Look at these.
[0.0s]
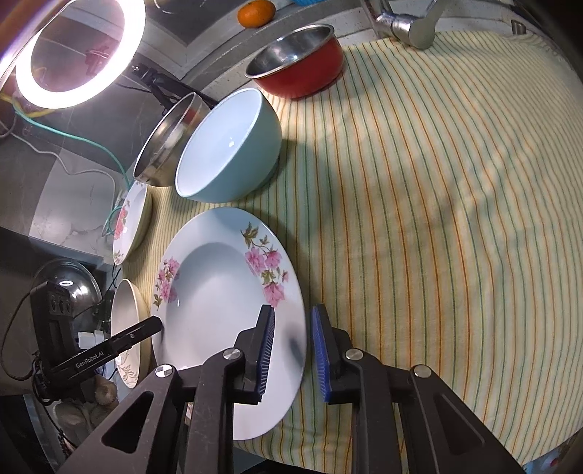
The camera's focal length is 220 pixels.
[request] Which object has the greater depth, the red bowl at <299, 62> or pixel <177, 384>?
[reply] The red bowl at <299, 62>
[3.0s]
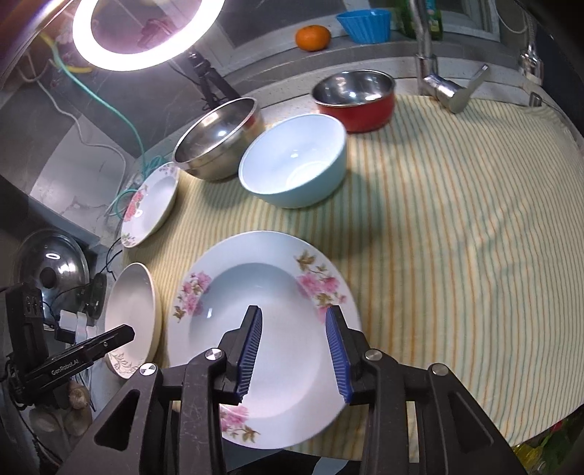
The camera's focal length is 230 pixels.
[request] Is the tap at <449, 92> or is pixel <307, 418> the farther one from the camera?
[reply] The tap at <449, 92>
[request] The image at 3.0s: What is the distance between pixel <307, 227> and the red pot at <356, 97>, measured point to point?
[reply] ~21.1 centimeters
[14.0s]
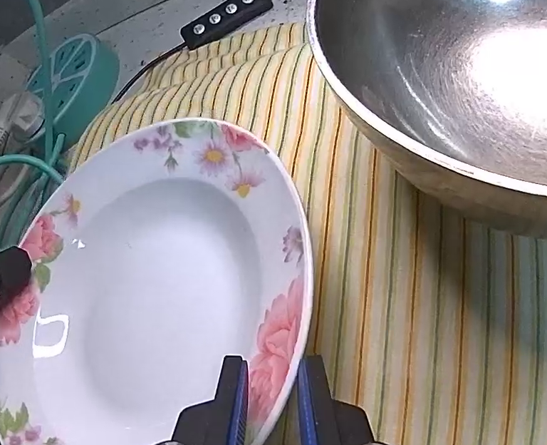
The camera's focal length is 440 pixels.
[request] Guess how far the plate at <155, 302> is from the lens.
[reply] ~18.6 centimeters
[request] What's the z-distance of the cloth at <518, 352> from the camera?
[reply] ~13.0 centimeters
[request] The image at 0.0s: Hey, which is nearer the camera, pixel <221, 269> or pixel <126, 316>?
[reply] Pixel <221, 269>
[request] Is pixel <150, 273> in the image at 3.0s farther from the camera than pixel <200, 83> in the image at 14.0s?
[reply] Yes
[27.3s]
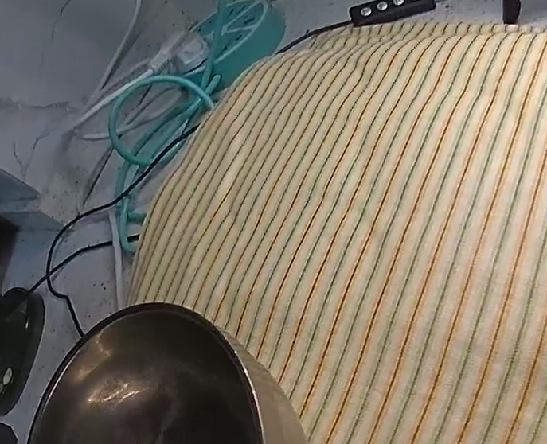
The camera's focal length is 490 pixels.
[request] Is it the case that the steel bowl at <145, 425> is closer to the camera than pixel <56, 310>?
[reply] Yes
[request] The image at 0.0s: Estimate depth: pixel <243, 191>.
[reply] ~18.5 centimeters
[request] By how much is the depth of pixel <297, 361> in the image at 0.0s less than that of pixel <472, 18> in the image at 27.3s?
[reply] 20.5 centimeters
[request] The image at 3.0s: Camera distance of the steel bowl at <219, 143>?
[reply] ~24.5 centimeters
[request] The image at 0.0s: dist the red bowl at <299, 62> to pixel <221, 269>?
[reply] ~21.7 centimeters
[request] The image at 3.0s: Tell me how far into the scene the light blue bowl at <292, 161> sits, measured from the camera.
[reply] ~25.0 centimeters
